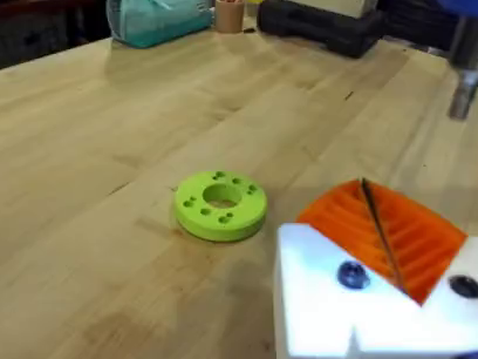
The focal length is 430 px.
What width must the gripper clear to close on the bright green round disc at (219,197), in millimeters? 85 millimeters
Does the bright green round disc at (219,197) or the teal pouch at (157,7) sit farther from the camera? The teal pouch
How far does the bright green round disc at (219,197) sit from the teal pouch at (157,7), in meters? 0.449 meters
